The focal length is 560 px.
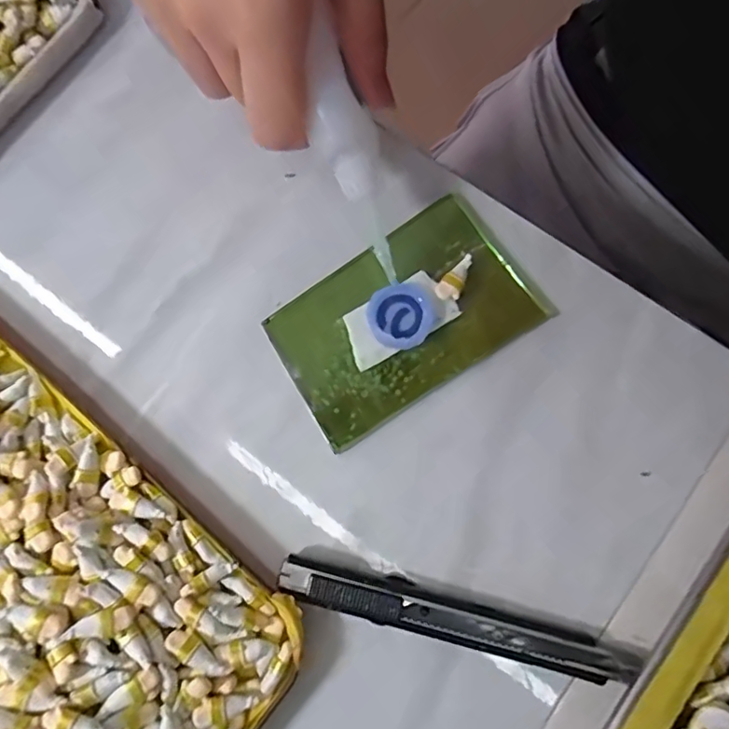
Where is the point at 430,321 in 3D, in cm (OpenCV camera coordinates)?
(2.7, -1.8, 22.9)

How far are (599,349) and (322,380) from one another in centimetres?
11.6

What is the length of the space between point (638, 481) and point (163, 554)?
18.4 cm

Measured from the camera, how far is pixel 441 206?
243mm

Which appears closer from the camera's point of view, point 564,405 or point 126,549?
point 126,549

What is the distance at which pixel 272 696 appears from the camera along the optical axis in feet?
0.659

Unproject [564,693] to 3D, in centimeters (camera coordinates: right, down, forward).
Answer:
(7.4, 12.2, 20.7)

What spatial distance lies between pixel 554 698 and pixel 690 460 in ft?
0.346

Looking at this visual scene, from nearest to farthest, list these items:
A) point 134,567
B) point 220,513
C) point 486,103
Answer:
point 134,567 → point 220,513 → point 486,103

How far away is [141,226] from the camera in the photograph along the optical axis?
0.826ft

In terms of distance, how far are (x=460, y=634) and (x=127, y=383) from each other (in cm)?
16.7

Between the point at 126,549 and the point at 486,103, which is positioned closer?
the point at 126,549

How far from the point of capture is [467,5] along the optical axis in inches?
47.61

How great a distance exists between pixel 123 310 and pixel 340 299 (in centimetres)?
9.5

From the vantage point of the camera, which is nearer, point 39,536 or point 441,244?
point 39,536

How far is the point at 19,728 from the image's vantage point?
0.179 m

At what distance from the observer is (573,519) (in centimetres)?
21.9

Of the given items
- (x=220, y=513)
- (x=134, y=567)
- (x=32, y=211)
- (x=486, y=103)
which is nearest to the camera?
(x=134, y=567)

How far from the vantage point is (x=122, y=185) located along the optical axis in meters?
0.256

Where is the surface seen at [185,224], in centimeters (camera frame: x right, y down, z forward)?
(-8.1, -6.3, 25.1)

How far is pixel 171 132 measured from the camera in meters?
0.262

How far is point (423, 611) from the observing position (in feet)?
0.680

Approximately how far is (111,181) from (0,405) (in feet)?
0.361
